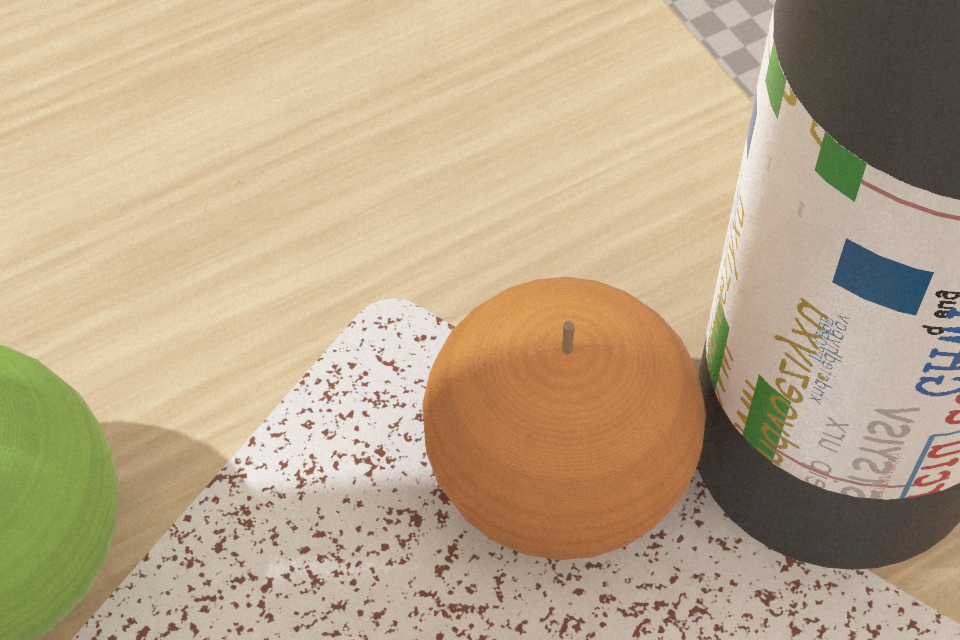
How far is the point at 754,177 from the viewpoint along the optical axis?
0.298 m

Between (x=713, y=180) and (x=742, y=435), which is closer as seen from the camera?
(x=742, y=435)

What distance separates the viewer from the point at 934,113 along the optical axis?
241mm

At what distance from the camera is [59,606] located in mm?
344

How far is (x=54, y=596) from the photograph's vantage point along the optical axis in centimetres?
33.9

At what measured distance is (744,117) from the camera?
459 millimetres

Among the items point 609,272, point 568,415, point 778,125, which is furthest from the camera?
point 609,272

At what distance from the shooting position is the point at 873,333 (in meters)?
0.293

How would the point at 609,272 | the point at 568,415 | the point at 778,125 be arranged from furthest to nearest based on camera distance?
the point at 609,272, the point at 568,415, the point at 778,125

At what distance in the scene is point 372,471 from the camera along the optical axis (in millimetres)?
396

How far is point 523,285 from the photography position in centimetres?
36.4

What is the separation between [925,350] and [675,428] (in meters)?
0.069

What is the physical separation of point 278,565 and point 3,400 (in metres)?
0.085

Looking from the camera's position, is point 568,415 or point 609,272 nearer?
point 568,415

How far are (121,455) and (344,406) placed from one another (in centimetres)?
6.0

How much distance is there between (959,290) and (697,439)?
9.3 centimetres

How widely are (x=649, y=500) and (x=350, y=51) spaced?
19.6 cm

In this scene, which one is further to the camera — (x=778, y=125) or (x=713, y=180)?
(x=713, y=180)

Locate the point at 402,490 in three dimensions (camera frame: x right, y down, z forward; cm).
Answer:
(-2.0, 4.4, 39.3)

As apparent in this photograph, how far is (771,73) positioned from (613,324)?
87 mm

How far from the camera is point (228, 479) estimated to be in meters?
0.396

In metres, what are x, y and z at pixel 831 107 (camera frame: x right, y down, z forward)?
(0.059, -0.036, 0.257)

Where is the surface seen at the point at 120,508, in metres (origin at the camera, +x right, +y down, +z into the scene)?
(-0.092, 0.048, 0.392)
